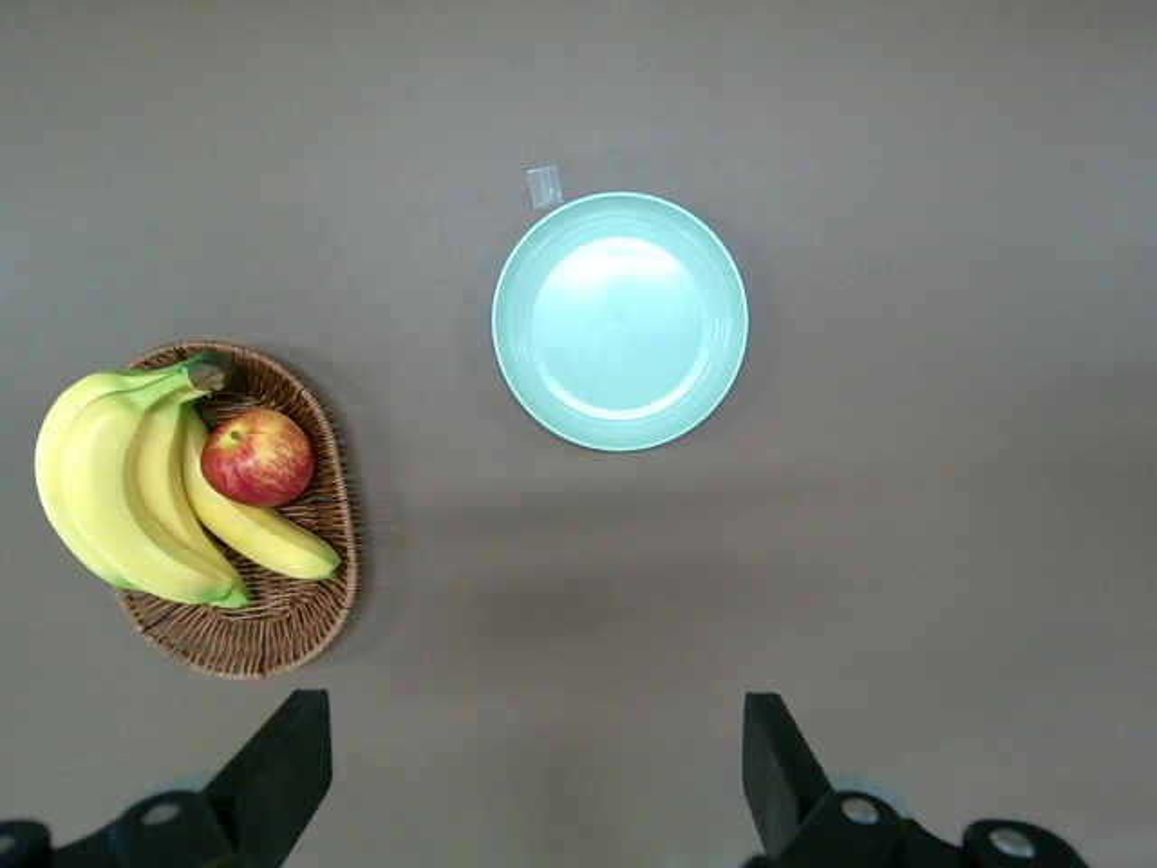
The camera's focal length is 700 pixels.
A case fits the mint-green plate located at (x=620, y=302) snugly. Would there be room to spare if the red-yellow apple were put in it instead?

yes

Along a one-metre shelf, which could you line up more of, end to end: the mint-green plate located at (x=620, y=302) or the red-yellow apple?

the red-yellow apple

